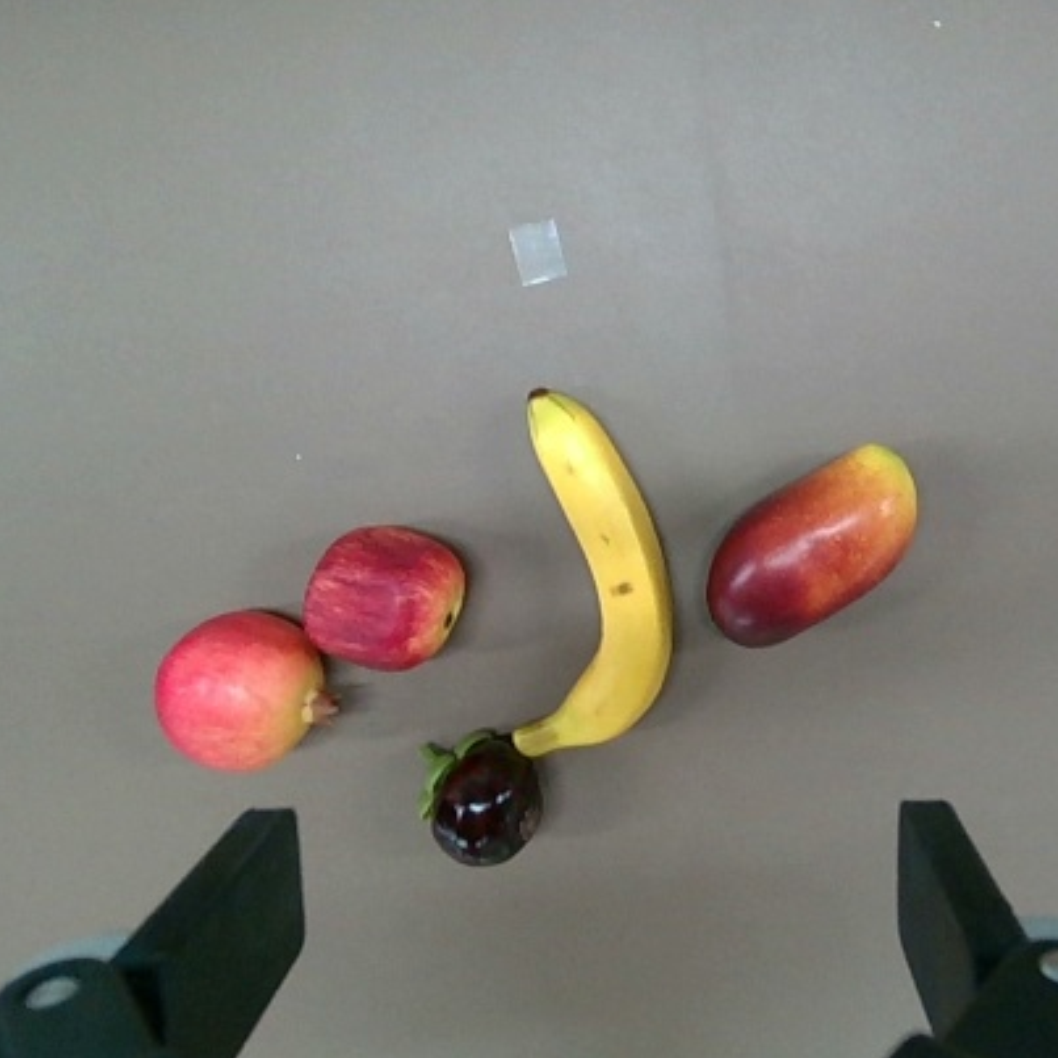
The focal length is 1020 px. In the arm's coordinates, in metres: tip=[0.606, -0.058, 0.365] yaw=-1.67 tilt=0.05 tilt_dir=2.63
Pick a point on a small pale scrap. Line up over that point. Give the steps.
Small pale scrap: pixel (534, 250)
Where the gripper would land: (666, 464)
Gap right in the image ≈ -0.064 m
Gap up in the image ≈ 0.112 m
Image right, in the arm's axes = (cos(yaw), sin(yaw)) = (cos(-1.67), sin(-1.67)) = (-0.099, -0.995)
Image up, in the arm's axes = (-sin(yaw), cos(yaw)) = (0.995, -0.099)
Move = gap right × image right + gap up × image up = -0.064 × (-0.099, -0.995) + 0.112 × (0.995, -0.099) = (0.118, 0.053) m
Target = tip + move = (0.606, -0.058) + (0.118, 0.053) = (0.724, -0.005) m
Distance to move = √(0.118² + 0.053²) = 0.129 m
Lined up to begin with (within 0.02 m)? 0.129 ≥ 0.02, so no
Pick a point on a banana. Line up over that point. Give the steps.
Banana: pixel (613, 576)
Where the gripper would land: (666, 464)
Gap right in the image ≈ -0.026 m
Gap up in the image ≈ -0.050 m
Image right, in the arm's axes = (cos(yaw), sin(yaw)) = (cos(-1.67), sin(-1.67)) = (-0.099, -0.995)
Image up, in the arm's axes = (-sin(yaw), cos(yaw)) = (0.995, -0.099)
Move = gap right × image right + gap up × image up = -0.026 × (-0.099, -0.995) + (-0.050) × (0.995, -0.099) = (-0.047, 0.031) m
Target = tip + move = (0.606, -0.058) + (-0.047, 0.031) = (0.559, -0.027) m
Distance to move = √((-0.047)² + 0.031²) = 0.056 m
Lined up to begin with (within 0.02 m)? 0.056 ≥ 0.02, so no
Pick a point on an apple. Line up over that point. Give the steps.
Apple: pixel (387, 599)
Where the gripper would land: (666, 464)
Gap right in the image ≈ -0.131 m
Gap up in the image ≈ -0.052 m
Image right, in the arm's axes = (cos(yaw), sin(yaw)) = (cos(-1.67), sin(-1.67)) = (-0.099, -0.995)
Image up, in the arm's axes = (-sin(yaw), cos(yaw)) = (0.995, -0.099)
Move = gap right × image right + gap up × image up = -0.131 × (-0.099, -0.995) + (-0.052) × (0.995, -0.099) = (-0.039, 0.135) m
Target = tip + move = (0.606, -0.058) + (-0.039, 0.135) = (0.567, 0.077) m
Distance to move = √((-0.039)² + 0.135²) = 0.141 m
Lined up to begin with (within 0.02 m)? 0.141 ≥ 0.02, so no
